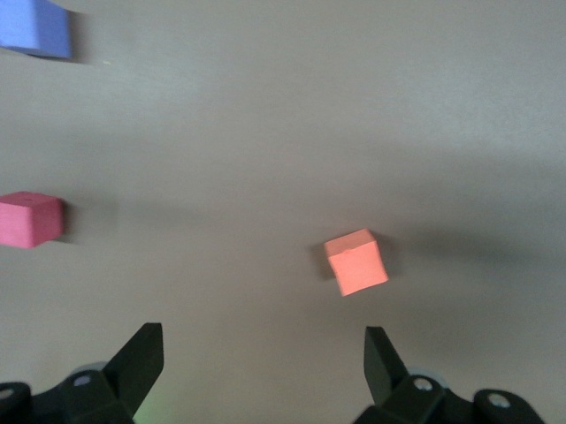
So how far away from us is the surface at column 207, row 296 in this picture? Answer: 53 centimetres
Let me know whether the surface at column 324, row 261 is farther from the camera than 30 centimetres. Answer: yes
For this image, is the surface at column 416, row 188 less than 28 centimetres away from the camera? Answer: no
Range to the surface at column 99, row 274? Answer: 52 centimetres
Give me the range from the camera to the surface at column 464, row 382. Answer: 54 centimetres
